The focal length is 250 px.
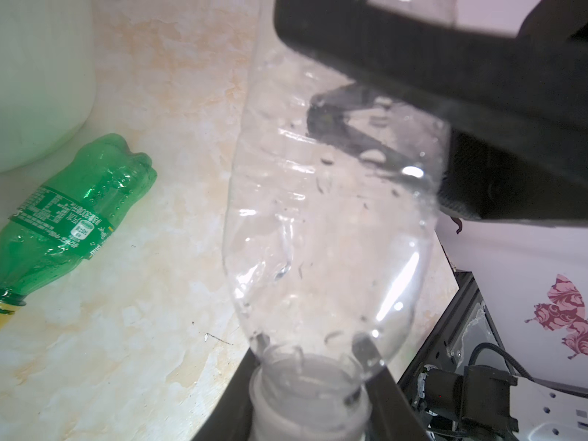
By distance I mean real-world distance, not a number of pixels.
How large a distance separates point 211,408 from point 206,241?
16.7 cm

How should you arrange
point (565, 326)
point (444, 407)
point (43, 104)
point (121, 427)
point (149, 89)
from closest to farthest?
point (43, 104), point (121, 427), point (149, 89), point (444, 407), point (565, 326)

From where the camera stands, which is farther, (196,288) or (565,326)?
(565,326)

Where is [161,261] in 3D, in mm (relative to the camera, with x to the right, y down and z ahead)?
(-144, 41, 279)

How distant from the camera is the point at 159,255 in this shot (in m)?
0.28

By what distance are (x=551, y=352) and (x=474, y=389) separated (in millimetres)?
389

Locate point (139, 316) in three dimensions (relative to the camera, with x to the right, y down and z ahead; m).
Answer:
(-0.155, 0.089, 0.261)

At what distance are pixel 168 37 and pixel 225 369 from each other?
1.329 feet

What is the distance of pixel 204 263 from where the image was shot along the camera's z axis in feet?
0.99

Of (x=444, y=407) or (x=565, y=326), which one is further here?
(x=565, y=326)

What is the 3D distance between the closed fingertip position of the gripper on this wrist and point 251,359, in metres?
0.03

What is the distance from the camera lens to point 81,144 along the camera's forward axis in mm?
266

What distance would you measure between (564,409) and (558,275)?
0.33 meters

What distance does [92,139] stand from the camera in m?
0.27

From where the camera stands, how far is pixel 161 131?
0.31 meters

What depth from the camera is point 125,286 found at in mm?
260

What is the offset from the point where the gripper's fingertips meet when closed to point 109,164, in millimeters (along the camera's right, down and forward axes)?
(-170, -95, 134)

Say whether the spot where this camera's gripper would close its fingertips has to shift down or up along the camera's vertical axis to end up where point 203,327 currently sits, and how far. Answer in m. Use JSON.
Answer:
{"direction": "down", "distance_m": 0.064}

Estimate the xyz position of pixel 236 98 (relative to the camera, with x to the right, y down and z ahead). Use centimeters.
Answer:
(-8.6, -17.3, 37.1)

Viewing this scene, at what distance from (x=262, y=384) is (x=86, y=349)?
0.25 meters

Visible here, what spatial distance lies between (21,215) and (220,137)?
208 mm

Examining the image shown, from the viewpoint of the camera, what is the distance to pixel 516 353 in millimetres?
600

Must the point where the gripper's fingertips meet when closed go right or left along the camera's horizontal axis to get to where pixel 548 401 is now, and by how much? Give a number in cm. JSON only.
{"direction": "right", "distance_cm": 29.8}

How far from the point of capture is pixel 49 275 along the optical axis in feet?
0.68

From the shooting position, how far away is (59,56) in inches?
7.09

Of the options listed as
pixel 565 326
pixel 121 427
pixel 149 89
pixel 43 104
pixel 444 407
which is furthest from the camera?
pixel 565 326
